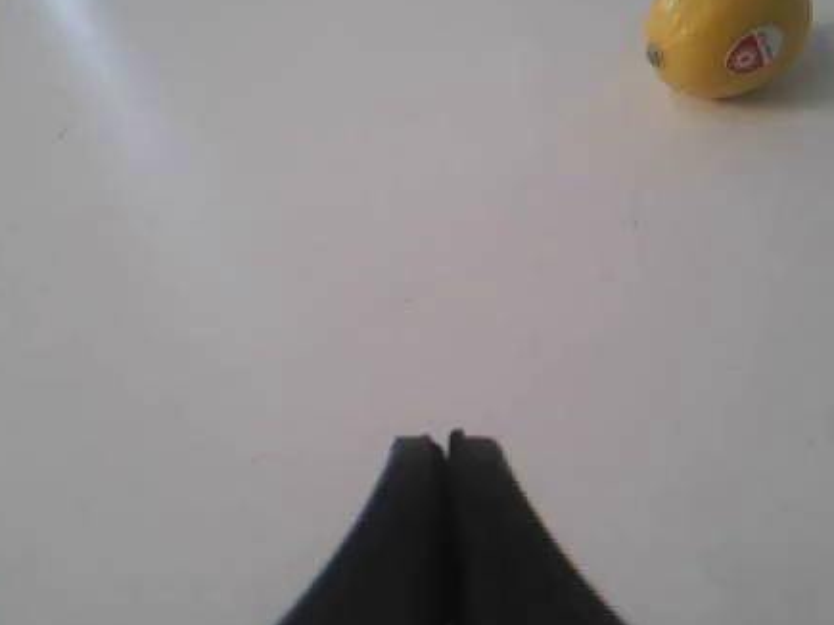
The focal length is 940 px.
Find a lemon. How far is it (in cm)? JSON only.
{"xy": [727, 20], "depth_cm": 34.4}
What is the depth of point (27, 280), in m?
0.377
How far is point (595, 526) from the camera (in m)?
0.249
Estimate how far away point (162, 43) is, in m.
0.524
